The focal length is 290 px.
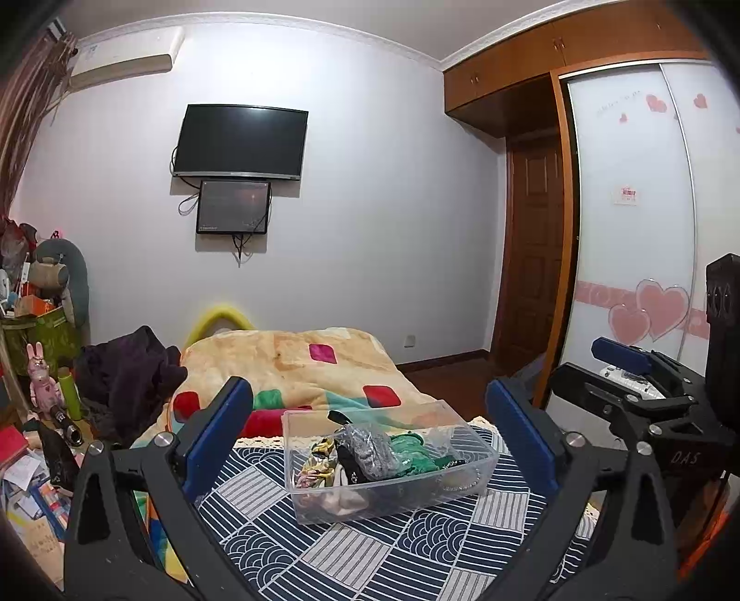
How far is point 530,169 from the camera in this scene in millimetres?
1867

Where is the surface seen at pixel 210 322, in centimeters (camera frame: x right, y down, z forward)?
(-88.5, 13.1, 139.3)

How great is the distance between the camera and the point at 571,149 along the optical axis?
1003 millimetres

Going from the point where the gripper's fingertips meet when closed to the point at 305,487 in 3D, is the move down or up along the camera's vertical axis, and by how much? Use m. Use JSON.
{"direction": "down", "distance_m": 0.171}

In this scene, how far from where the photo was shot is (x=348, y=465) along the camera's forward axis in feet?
0.93

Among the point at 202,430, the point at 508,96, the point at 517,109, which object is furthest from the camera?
the point at 517,109

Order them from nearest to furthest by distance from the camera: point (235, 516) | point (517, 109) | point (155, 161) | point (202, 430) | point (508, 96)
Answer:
1. point (202, 430)
2. point (235, 516)
3. point (155, 161)
4. point (508, 96)
5. point (517, 109)

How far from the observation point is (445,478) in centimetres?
27.2

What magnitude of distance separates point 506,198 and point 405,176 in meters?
1.00

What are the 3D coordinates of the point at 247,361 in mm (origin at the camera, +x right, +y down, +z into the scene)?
(-359, 182, 759)

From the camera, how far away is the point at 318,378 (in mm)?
737

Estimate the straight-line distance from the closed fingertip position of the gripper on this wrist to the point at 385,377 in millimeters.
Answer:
733

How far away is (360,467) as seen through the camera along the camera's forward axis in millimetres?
271

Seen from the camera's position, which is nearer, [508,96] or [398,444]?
[398,444]

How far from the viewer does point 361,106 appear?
154.8 cm

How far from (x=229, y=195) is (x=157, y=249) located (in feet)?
1.67

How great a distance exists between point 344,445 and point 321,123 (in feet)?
5.64

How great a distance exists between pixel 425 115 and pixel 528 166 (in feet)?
3.05

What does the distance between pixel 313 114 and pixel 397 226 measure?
2.988 feet

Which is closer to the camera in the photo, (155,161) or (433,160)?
(155,161)

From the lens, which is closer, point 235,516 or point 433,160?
point 235,516

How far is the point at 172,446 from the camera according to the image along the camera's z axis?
6.1cm

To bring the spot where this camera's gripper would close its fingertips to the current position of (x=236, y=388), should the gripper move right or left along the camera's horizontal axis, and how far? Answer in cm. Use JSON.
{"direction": "left", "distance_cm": 5.3}

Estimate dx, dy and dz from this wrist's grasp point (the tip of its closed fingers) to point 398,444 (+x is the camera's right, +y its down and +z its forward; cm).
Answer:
(3.5, 14.8, 19.3)

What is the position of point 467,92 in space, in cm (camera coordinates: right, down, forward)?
(69.6, -149.0, 156.7)

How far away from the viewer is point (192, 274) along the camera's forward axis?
1329mm

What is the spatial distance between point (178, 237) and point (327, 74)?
1.36 metres
